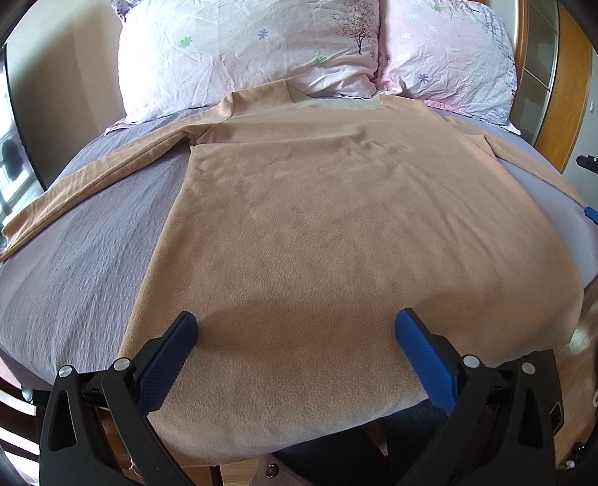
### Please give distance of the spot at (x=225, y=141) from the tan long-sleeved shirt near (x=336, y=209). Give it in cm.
16.8

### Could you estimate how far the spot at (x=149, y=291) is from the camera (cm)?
12.0

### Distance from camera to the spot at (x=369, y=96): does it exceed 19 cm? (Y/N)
Y.

